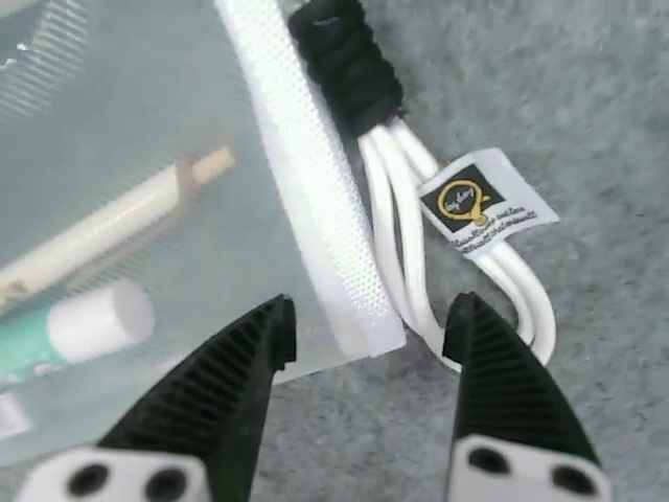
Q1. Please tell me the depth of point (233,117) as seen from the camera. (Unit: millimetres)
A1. 127

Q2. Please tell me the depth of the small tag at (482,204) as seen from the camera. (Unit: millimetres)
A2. 132

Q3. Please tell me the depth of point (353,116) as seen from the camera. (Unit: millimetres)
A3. 123

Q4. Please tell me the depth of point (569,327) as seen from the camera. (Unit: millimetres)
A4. 160

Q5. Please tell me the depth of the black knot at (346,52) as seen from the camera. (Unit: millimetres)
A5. 116

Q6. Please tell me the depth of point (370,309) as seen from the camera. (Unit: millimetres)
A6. 149

